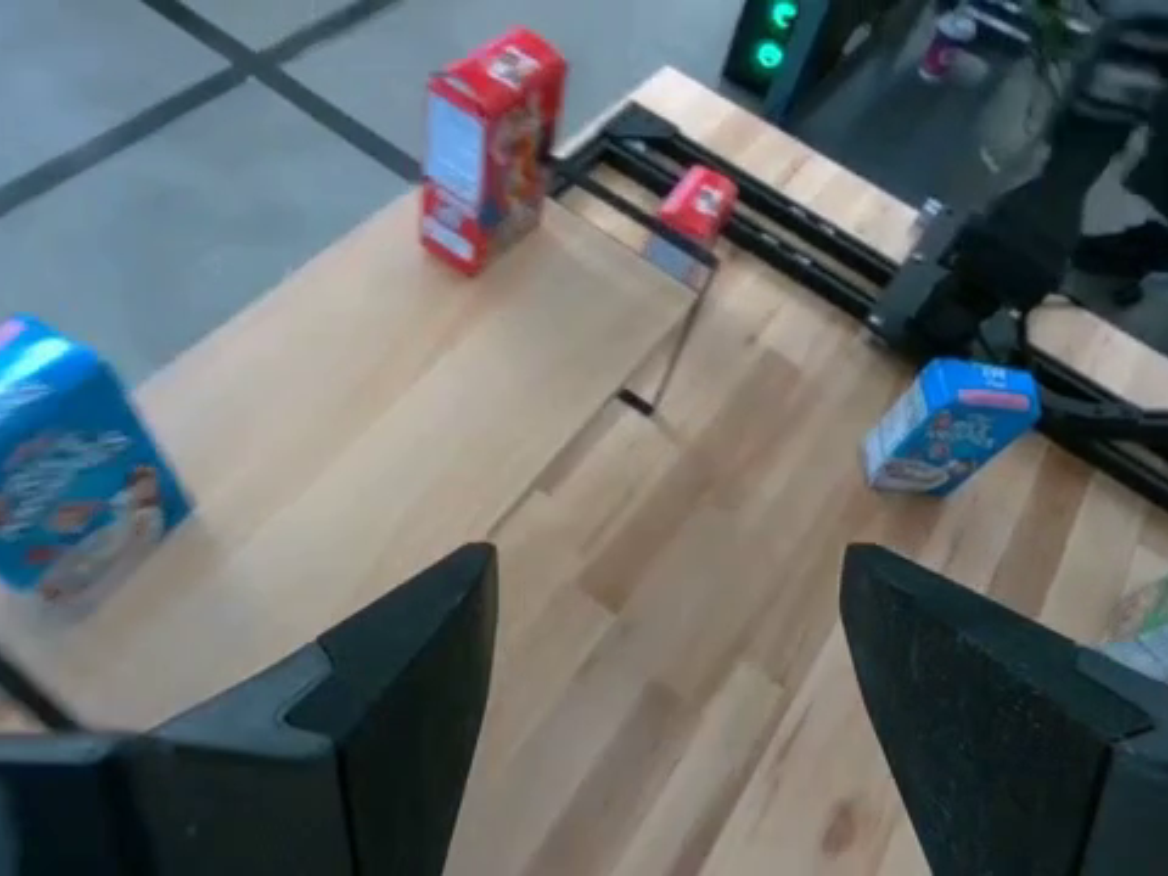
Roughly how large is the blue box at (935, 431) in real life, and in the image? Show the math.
Actual size ≈ 13.8 cm
Edge pixels: (871, 484), (1010, 370)
Size in pixels = √((1010 − 871)² + (484 − 370)²) = 180 px
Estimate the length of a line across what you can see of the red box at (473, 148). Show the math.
Actual size ≈ 7.0 cm
Edge pixels: (428, 142), (544, 158)
Size in pixels = √((544 − 428)² + (158 − 142)²) = 117 px
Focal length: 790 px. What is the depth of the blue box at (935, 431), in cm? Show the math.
Depth = focal length × actual size ÷ size in pixels = 790 × 13.8 ÷ 180 = 60.6 cm
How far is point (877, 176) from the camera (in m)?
2.013
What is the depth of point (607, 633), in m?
0.547
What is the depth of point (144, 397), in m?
0.414
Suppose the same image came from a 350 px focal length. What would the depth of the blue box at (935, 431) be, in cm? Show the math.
Depth = focal length × actual size ÷ size in pixels = 350 × 13.8 ÷ 180 = 26.8 cm
